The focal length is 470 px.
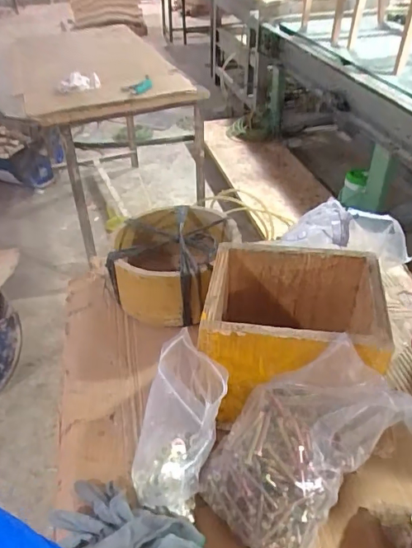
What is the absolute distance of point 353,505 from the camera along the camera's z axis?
0.538 meters

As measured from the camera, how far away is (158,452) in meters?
0.561

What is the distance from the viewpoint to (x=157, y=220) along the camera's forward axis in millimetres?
892

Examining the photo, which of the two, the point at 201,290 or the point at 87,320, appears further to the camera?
the point at 87,320

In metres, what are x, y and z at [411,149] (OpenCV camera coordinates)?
(0.930, -0.559, 2.230)

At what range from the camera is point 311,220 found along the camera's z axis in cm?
80.7

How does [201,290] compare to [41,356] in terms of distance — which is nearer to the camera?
[201,290]

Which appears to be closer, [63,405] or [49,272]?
[63,405]

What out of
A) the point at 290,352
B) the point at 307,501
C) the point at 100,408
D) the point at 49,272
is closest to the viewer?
the point at 307,501

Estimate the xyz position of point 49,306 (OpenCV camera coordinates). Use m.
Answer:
(-0.721, 0.153, 2.130)

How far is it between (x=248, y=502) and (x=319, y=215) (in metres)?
0.505

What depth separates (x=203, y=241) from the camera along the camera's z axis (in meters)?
0.796

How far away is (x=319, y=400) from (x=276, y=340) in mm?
82

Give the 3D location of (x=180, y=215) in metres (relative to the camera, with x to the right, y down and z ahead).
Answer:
(-0.048, -0.107, 0.875)

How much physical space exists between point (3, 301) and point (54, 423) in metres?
0.538

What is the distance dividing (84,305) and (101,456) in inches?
12.70

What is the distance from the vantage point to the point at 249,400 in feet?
1.821

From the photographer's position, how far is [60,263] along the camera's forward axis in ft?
7.898

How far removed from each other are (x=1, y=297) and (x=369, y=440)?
5.247ft

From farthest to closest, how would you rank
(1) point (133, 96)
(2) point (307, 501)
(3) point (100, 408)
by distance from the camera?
(1) point (133, 96), (3) point (100, 408), (2) point (307, 501)

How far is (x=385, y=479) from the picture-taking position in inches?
22.25

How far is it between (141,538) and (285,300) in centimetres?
37.6

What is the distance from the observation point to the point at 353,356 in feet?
1.646
